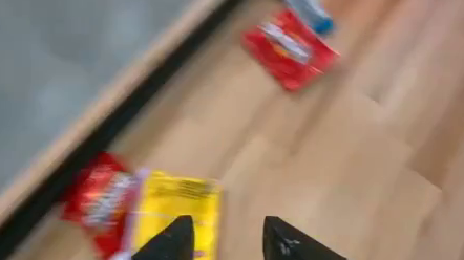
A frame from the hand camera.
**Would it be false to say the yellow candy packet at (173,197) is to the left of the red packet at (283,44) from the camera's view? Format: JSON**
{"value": "no"}

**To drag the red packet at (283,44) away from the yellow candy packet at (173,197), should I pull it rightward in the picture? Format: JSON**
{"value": "yes"}

